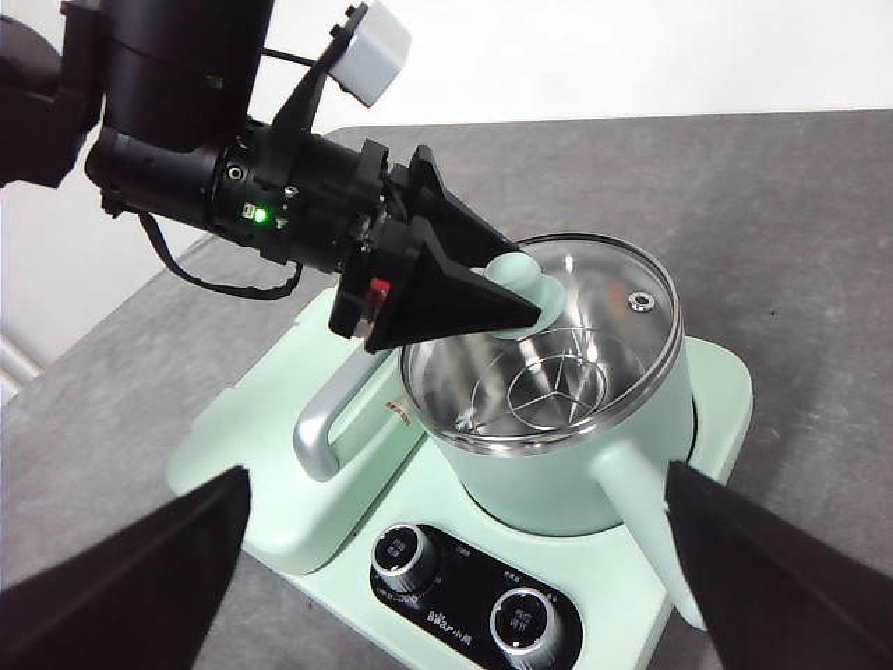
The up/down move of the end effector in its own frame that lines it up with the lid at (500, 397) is 95 mm down.
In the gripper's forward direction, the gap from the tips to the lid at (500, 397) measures 222 mm.
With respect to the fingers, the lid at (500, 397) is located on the right.
